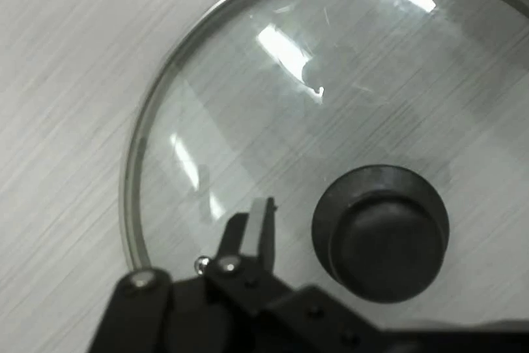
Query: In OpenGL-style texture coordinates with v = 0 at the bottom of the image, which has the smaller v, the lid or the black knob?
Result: the black knob
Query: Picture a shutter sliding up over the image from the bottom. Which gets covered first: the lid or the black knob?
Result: the black knob
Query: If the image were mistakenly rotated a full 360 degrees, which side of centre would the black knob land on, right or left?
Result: right
